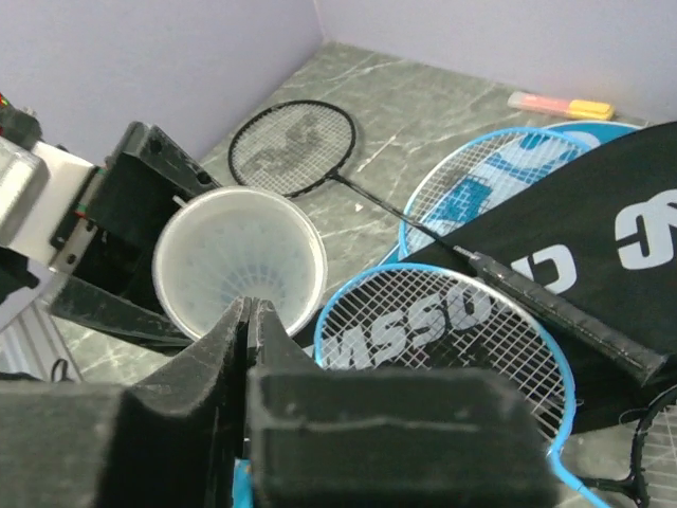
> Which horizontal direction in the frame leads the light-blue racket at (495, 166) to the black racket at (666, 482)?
Right.
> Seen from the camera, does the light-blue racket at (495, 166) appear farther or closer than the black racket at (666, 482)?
Farther.
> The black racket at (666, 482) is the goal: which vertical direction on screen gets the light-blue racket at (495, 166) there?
Down.
